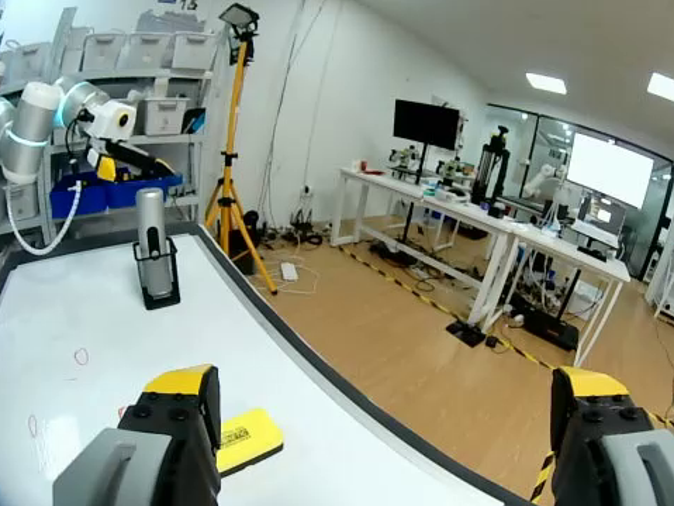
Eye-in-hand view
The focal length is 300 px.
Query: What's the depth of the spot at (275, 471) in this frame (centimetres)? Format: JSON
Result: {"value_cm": 24.3}
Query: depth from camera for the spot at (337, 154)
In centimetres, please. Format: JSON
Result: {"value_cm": 312.8}
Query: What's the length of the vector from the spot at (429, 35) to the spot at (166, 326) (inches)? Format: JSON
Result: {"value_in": 167.5}
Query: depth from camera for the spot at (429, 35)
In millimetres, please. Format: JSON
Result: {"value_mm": 3055}
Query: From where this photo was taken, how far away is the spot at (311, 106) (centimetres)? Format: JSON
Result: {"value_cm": 269.9}
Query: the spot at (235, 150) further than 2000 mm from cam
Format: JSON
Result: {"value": true}
